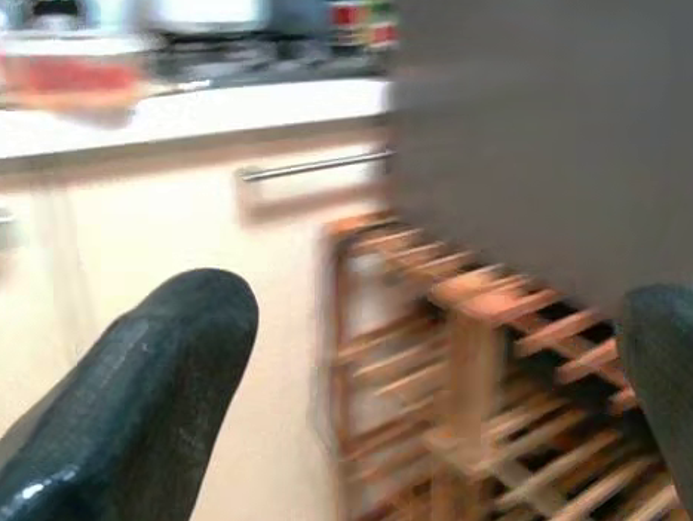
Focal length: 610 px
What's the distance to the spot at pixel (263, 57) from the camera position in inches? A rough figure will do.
34 in
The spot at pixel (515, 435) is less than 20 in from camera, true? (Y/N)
N
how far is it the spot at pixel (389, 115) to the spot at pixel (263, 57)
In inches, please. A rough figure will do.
10 in
